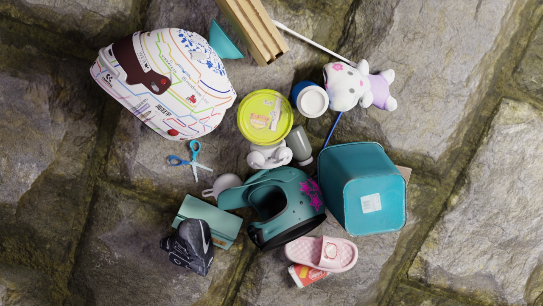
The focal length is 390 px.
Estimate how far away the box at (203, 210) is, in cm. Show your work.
Edge pixels: (178, 210), (237, 236)
Real size across the view ≈ 19.0 cm
Size in pixels = √((237 − 178)² + (236 − 210)²) = 64 px
Depth = focal length × real size / size in pixels = 390 × 19.0 / 64 = 115.8 cm
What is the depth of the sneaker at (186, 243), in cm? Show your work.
Edge pixels: (198, 219), (199, 275)
Real size across the view ≈ 15.9 cm
Size in pixels = √((199 − 198)² + (275 − 219)²) = 56 px
Depth = focal length × real size / size in pixels = 390 × 15.9 / 56 = 110.7 cm
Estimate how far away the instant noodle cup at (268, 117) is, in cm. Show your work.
Edge pixels: (236, 117), (293, 117)
Real size across the view ≈ 15.1 cm
Size in pixels = 293 − 236 = 57 px
Depth = focal length × real size / size in pixels = 390 × 15.1 / 57 = 103.3 cm
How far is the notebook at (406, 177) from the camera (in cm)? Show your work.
Edge pixels: (338, 225), (404, 166)
Real size across the view ≈ 26.1 cm
Size in pixels = √((404 − 338)² + (225 − 166)²) = 89 px
Depth = focal length × real size / size in pixels = 390 × 26.1 / 89 = 114.4 cm
